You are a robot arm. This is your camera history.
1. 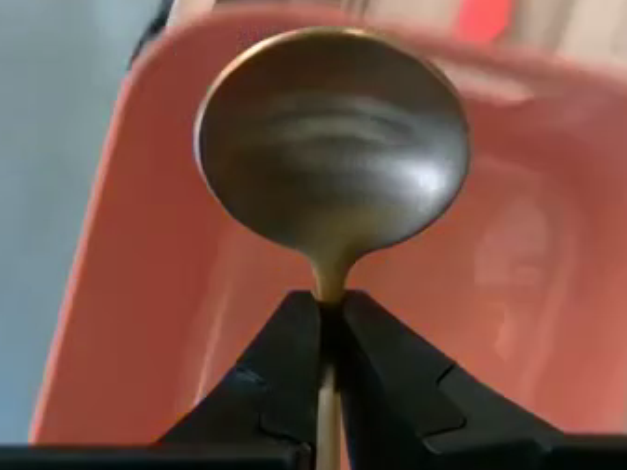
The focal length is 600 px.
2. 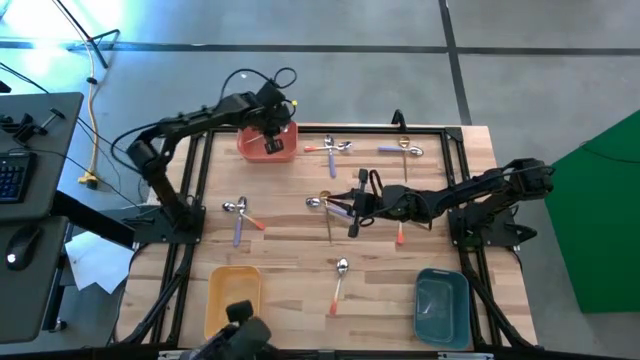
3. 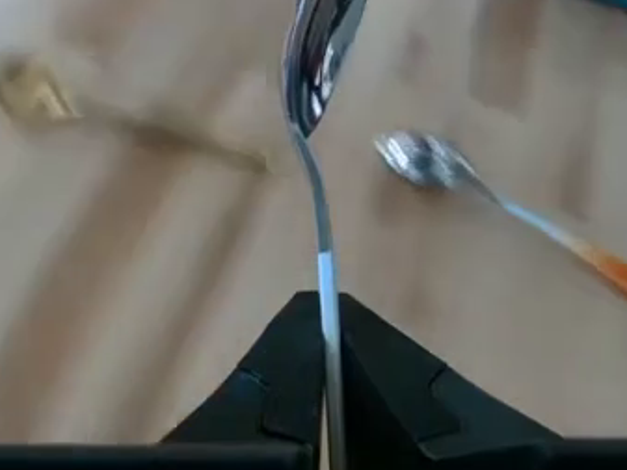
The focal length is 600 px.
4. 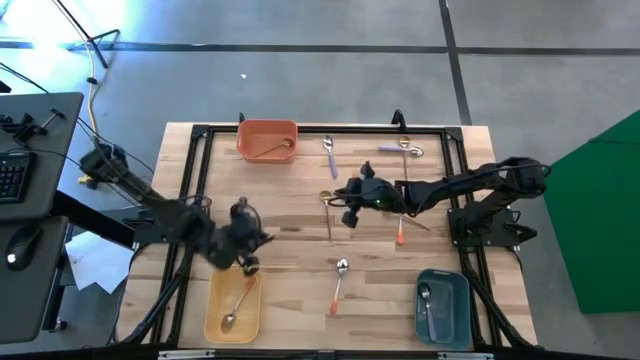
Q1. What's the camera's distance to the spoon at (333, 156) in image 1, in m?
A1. 0.093 meters or so.

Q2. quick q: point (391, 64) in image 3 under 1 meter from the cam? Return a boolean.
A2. True

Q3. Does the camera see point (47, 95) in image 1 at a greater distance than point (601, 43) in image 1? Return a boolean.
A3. True

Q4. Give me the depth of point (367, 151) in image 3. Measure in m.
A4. It's 0.371 meters away.

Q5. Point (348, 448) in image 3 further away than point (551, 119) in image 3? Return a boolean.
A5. False

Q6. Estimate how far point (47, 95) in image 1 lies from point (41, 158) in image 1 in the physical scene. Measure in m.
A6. Roughly 0.134 meters in a straight line.

